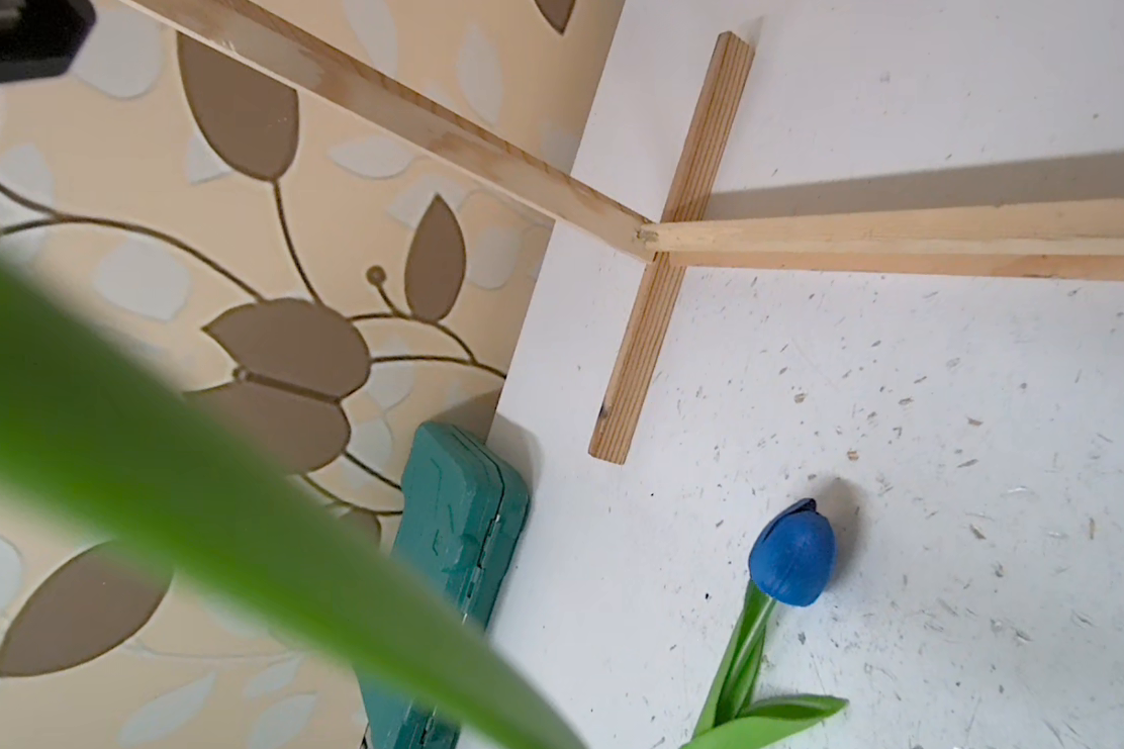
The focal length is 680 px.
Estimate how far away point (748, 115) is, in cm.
42.6
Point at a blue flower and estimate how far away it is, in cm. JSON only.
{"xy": [793, 554], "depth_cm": 28.2}
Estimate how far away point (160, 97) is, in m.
0.529
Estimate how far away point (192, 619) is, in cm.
63.4
